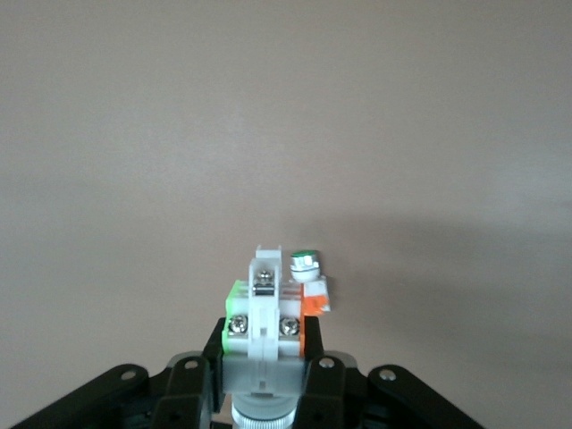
From where the picture was taken, the point at [10, 188] is about 0.40 m away.
From where the picture was taken, the point at [525, 52] is about 0.33 m away.
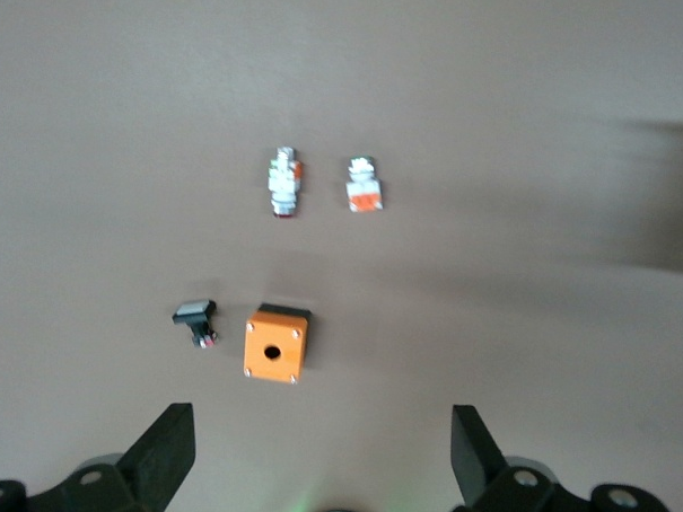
From where the picture was taken, the point at [561, 440] is about 0.61 m away.
From where the picture was taken, the point at [36, 183] is about 0.59 m away.
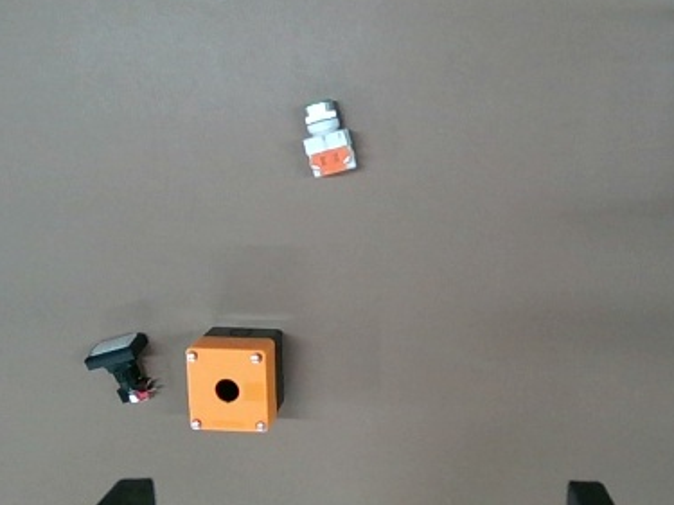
From where the picture was taken, the point at [628, 270] is about 0.61 m away.
From where the picture was taken, the point at [450, 92] is about 0.60 m away.
